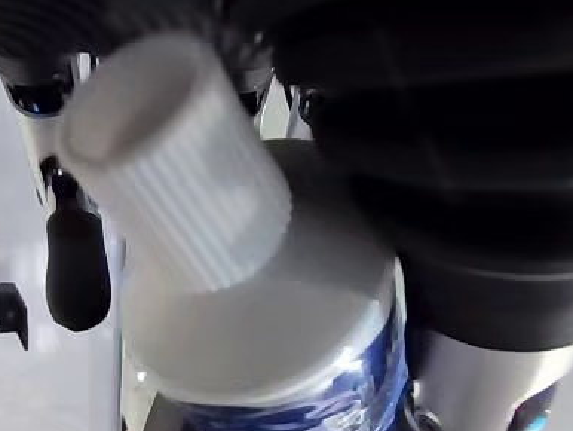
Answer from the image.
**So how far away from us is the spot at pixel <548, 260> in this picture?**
68 mm.

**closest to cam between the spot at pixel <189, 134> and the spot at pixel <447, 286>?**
The spot at pixel <189, 134>.

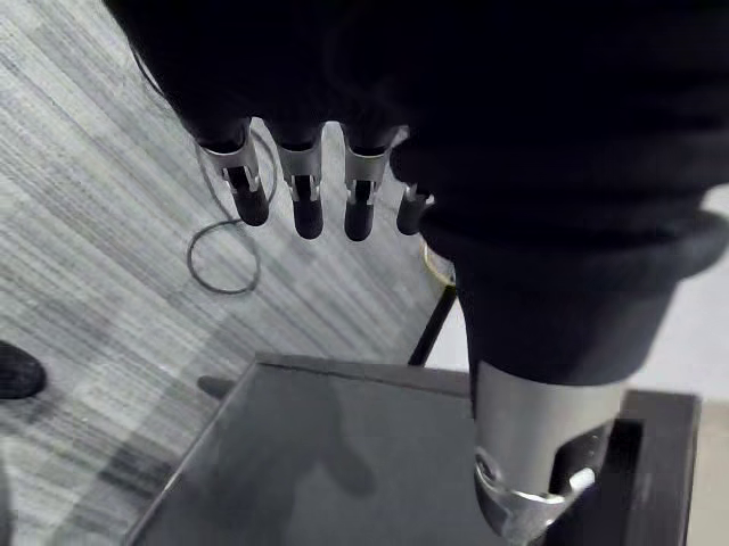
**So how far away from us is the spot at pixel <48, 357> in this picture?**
481 mm.

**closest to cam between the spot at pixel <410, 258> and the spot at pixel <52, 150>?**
The spot at pixel <52, 150>.

